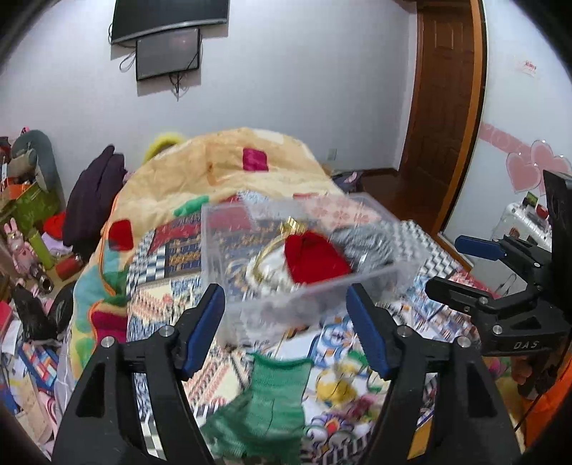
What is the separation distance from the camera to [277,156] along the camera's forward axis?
2.337 ft

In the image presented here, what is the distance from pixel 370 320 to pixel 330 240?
169 mm

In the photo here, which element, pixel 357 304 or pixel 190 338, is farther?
pixel 357 304

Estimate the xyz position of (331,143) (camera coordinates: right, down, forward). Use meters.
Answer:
(0.376, -0.731, 1.714)

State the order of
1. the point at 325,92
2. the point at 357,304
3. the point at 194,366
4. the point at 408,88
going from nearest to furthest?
the point at 194,366
the point at 357,304
the point at 325,92
the point at 408,88

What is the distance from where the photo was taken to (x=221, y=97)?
3.874ft

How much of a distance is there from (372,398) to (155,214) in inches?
23.01

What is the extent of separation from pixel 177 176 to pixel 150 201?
11.3 cm

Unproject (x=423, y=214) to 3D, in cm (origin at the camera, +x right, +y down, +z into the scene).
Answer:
(116.6, -14.4, 160.7)

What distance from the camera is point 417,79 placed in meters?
1.473

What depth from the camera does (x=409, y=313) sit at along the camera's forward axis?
0.785ft

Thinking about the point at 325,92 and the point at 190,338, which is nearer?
the point at 190,338

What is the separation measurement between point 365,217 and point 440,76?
2.027m

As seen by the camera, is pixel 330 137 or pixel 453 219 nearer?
pixel 453 219

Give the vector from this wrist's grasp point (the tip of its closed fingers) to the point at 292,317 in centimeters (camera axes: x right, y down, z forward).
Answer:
(0.6, 4.9, 7.1)

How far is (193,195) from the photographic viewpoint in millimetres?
566

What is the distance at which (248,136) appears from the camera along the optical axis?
69.1 centimetres

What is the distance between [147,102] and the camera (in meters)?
0.981

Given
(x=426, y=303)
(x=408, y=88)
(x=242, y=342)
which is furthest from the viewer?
(x=408, y=88)

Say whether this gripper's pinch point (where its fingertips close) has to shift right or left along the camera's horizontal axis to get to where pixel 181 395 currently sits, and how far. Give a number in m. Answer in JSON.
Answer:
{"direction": "left", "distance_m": 0.030}

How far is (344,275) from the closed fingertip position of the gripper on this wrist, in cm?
10.5

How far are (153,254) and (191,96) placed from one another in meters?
1.240

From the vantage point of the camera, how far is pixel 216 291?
103 mm

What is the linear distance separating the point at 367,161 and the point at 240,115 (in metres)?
1.303

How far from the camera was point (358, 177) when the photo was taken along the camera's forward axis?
145.6cm

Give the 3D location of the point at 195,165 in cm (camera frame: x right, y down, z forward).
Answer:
(-27.1, -19.7, 60.0)

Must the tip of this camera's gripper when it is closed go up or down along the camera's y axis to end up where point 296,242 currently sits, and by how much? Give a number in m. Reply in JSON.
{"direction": "up", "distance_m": 0.023}
